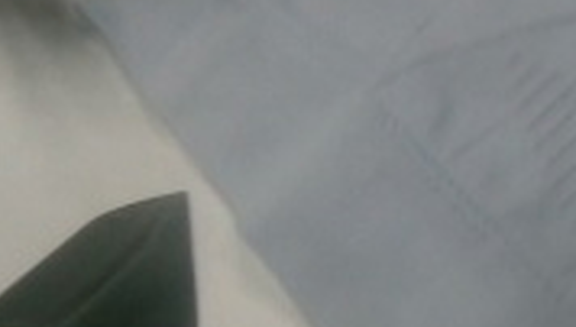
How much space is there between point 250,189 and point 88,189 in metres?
0.060

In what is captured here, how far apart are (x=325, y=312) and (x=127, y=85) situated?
0.140 meters

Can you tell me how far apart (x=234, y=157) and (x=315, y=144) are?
2.9 cm

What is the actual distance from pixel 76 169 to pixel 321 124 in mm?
91

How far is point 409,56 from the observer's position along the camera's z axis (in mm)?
258

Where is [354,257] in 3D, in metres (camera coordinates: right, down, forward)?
(0.021, 0.029, 0.215)

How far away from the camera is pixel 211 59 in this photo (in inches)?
11.71

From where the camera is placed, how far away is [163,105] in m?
0.285

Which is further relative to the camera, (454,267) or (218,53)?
(218,53)

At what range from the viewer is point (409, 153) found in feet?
0.772

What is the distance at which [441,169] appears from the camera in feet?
0.735

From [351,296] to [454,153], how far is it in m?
0.059

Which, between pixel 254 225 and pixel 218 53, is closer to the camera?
pixel 254 225

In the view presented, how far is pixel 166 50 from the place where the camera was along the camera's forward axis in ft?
1.013

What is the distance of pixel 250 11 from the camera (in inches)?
12.26

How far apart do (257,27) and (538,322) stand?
17.6 cm

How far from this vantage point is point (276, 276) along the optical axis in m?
0.218

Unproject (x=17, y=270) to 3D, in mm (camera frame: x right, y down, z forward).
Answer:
(-86, 35, 246)

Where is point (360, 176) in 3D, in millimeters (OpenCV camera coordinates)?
(25, 4, 235)

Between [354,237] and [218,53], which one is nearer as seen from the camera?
[354,237]

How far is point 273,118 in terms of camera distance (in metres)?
0.265
